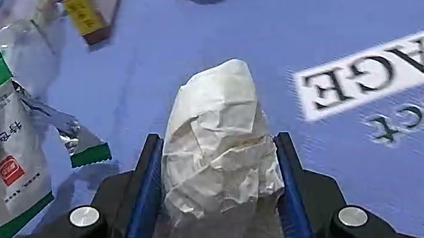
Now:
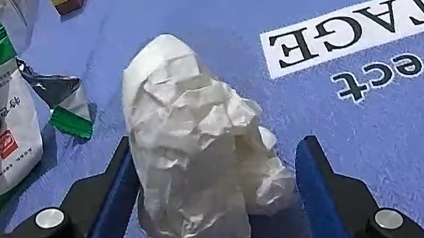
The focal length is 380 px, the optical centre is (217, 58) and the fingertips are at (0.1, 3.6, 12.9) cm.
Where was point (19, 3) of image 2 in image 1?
[45, 32]
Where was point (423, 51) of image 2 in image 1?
out of view
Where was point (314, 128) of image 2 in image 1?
[350, 172]
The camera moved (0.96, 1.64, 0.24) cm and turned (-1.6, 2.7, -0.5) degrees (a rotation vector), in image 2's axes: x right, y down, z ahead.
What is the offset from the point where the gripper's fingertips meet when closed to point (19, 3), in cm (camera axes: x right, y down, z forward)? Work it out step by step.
Same point in image 1: (45, 32)
Lens distortion: too large to triangulate
Depth by eye: about 30.4 cm
Right of the camera: about -17.7 cm
Down from the camera: about -4.9 cm
From the fingertips = (right, down, depth) - fingertips = (-17.7, -4.9, 30.4) - (0.1, 3.6, 12.9) = (-17.8, -8.5, 17.5) cm
Between the fingers? no
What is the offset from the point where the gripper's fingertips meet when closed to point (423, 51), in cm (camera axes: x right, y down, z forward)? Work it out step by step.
Same point in image 1: out of view, so can't triangulate
Depth by eye: about 16.3 cm
Right of the camera: about 9.9 cm
Down from the camera: about -0.4 cm
From the fingertips = (right, down, depth) - fingertips = (9.9, -0.4, 16.3) - (0.1, 3.6, 12.9) = (9.8, -4.0, 3.4) cm
Between the fingers? no
